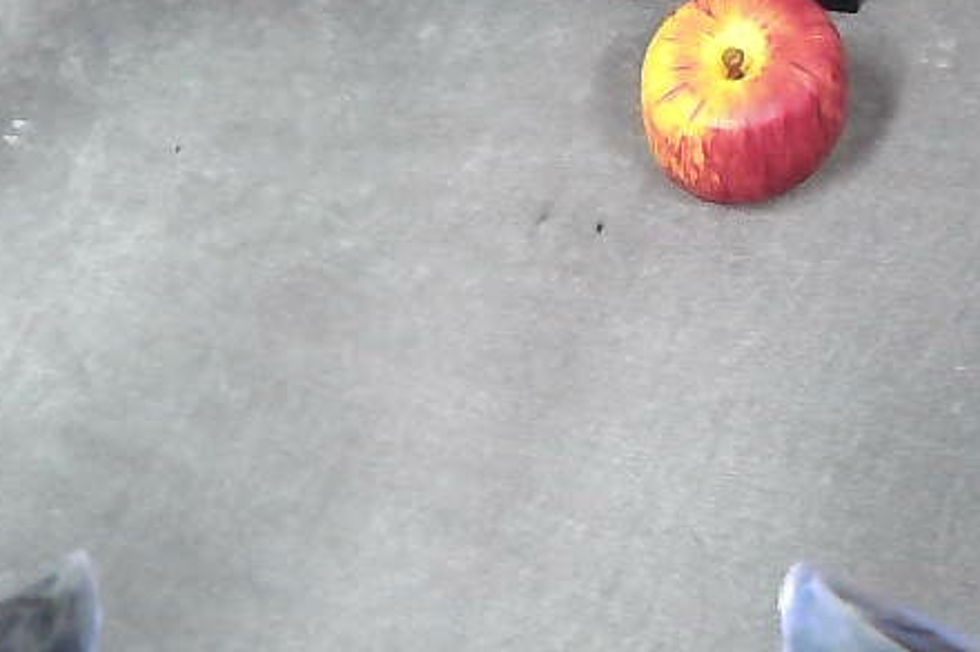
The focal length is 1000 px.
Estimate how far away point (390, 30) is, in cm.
47.8
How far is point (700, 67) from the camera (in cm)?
34.4
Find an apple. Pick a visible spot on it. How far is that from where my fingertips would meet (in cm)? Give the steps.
Where the fingertips would meet: pixel (446, 593), depth: about 13.4 cm
Apple: pixel (745, 67), depth: about 33.9 cm
Ahead = object depth - fingertip depth = 33.9 - 13.4 = 20.5 cm
Right of the fingertips: about 10.0 cm
Down from the fingertips: about -13.7 cm
Total distance = sqrt(ahead^2 + right^2 + down^2) = sqrt(20.5^2 + 10.0^2 + (-13.7)^2) = 26.6 cm
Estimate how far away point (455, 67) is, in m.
0.457
